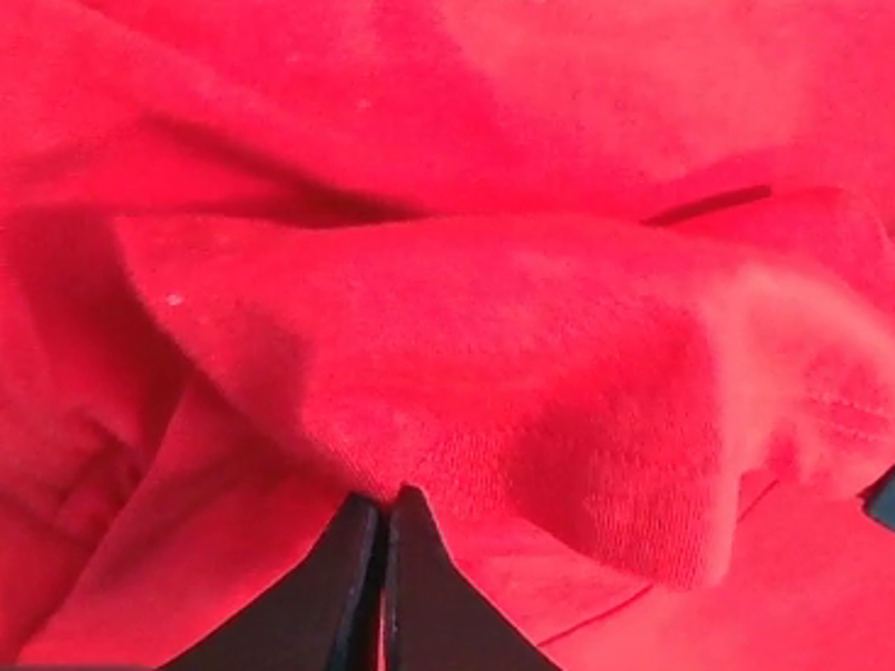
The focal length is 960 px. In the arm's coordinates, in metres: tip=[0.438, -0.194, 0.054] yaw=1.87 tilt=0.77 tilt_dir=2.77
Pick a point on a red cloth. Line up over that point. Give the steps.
Red cloth: pixel (59, 269)
Spot straight below the gripper: (318, 456)
Error right in the picture ≈ -0.039 m
Error up in the picture ≈ 0.036 m
Picture right, in the arm's axes = (cos(yaw), sin(yaw)) = (cos(1.87), sin(1.87)) = (-0.295, 0.956)
Picture up, in the arm's axes = (-sin(yaw), cos(yaw)) = (-0.956, -0.295)
Move = error right × picture right + error up × picture up = -0.039 × (-0.295, 0.956) + 0.036 × (-0.956, -0.295) = (-0.023, -0.048) m
New position = tip + move = (0.438, -0.194) + (-0.023, -0.048) = (0.415, -0.242) m
Distance to move = √((-0.023)² + (-0.048)²) = 0.053 m
Already lined up (within 0.02 m)? 0.053 ≥ 0.02, so no
